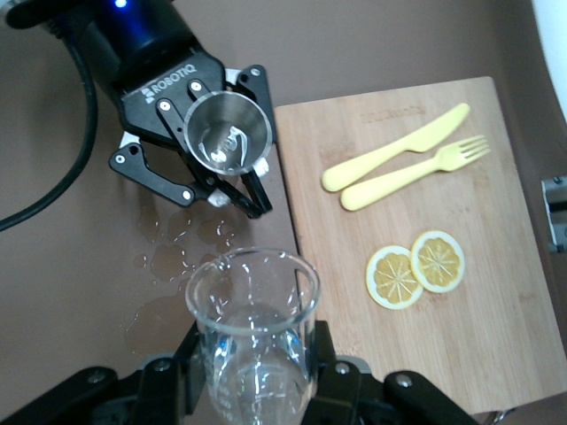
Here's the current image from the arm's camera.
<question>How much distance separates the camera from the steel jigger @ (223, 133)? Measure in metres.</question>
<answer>0.204 m</answer>
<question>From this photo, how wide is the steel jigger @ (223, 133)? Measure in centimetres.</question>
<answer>4.6 cm</answer>
